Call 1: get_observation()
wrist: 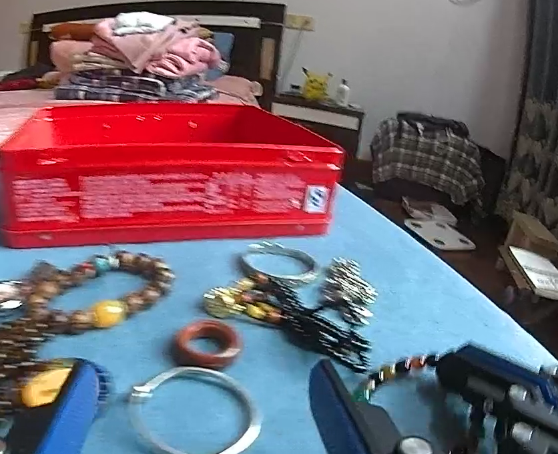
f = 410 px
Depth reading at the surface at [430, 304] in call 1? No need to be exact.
25cm.
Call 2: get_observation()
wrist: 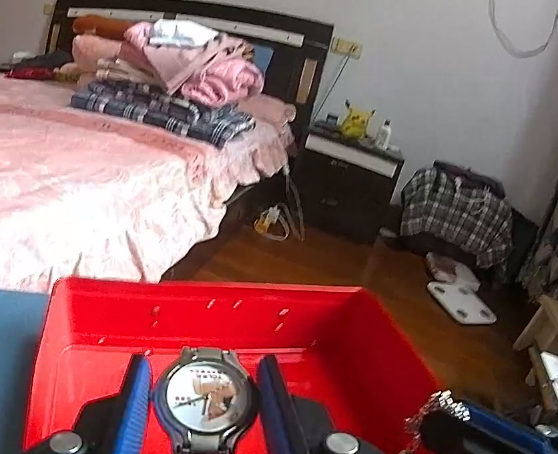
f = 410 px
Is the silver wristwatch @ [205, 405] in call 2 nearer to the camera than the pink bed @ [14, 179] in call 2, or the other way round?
The silver wristwatch.
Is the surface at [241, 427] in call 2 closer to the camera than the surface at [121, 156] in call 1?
Yes.
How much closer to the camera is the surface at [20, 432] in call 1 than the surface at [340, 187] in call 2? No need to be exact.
193cm.
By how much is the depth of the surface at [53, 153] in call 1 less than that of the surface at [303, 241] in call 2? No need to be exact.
169cm.
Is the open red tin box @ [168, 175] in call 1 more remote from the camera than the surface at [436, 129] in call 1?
No.
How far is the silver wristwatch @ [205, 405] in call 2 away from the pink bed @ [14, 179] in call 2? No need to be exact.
71cm.
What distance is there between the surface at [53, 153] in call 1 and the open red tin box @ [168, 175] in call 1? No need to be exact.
7cm.
